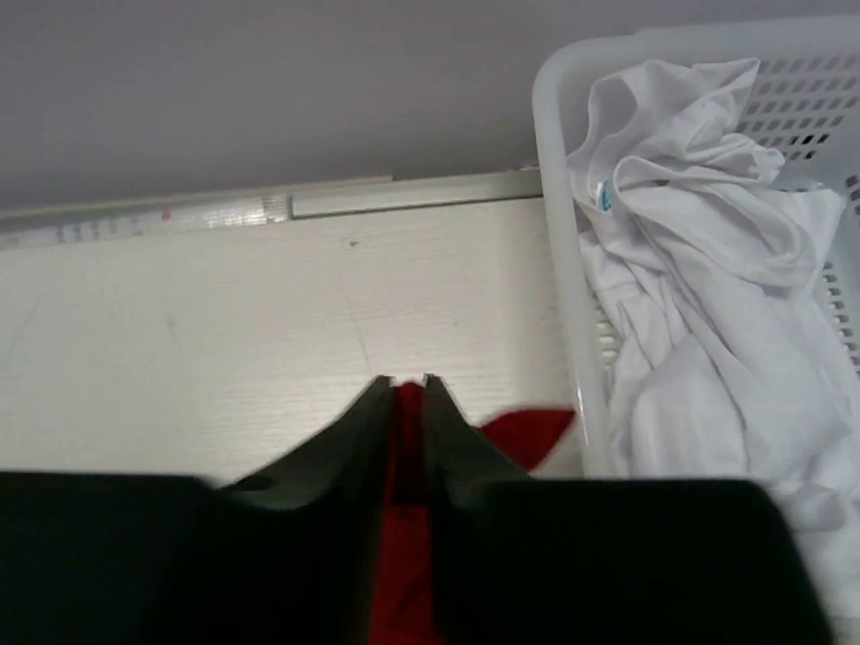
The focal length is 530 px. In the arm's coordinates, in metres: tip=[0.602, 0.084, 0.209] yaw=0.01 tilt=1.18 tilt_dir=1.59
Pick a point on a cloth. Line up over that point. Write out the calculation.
Cloth: pixel (733, 379)
Going straight down, the gripper lands at: (423, 442)
Gap right in the image: about 0.168 m
Gap up in the image: about 0.030 m
Image right, in the arm's axes = (cos(yaw), sin(yaw)) = (cos(0.01), sin(0.01)) = (1.000, 0.010)
Image up, in the arm's axes = (-sin(yaw), cos(yaw)) = (-0.010, 1.000)
Move = gap right * image right + gap up * image up = 0.168 * (1.000, 0.010) + 0.030 * (-0.010, 1.000) = (0.168, 0.032) m
New position = tip + move = (0.602, 0.084) + (0.168, 0.032) = (0.770, 0.116) m
Distance to move = sqrt(0.168^2 + 0.032^2) = 0.171 m
Lined up before moving (within 0.02 m)? 0.171 >= 0.02, so no
